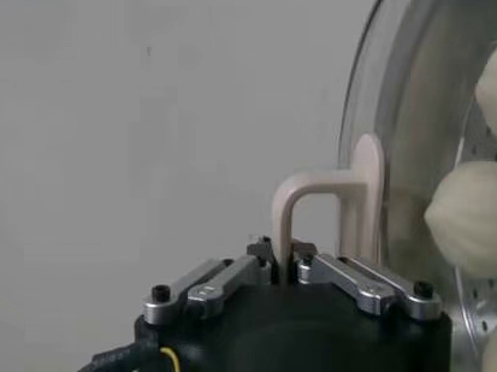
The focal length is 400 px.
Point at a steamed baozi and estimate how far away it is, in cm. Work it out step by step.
Pixel: (478, 217)
Edge pixels: (478, 161), (478, 276)
Apparent span = 276 - 161 = 115 px
True span: about 7.4 cm
Depth = focal length * true span / apparent span = 400 * 7.4 / 115 = 25.7 cm
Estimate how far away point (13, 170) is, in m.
0.496
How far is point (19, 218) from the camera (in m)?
0.500
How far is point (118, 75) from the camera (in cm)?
48.7
